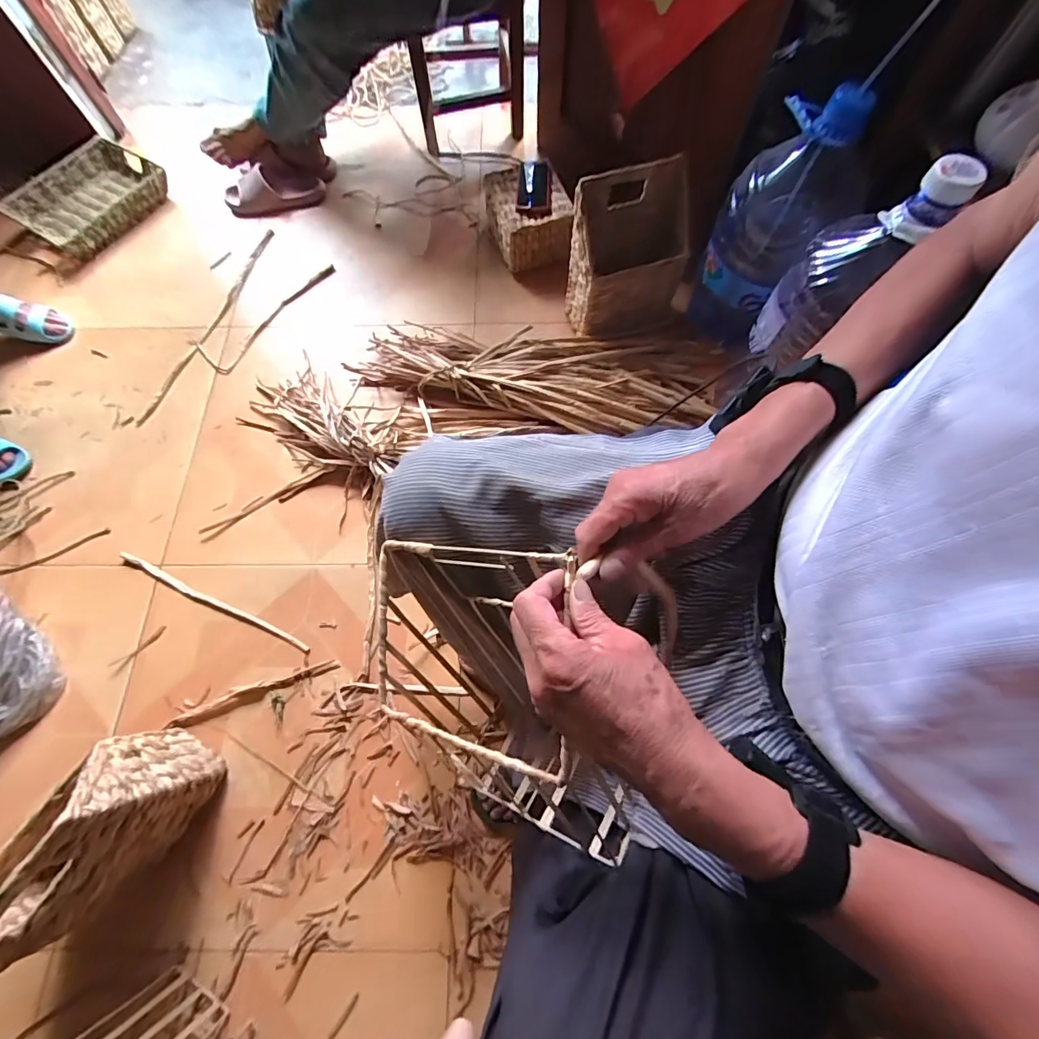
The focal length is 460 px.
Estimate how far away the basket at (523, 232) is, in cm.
114.6
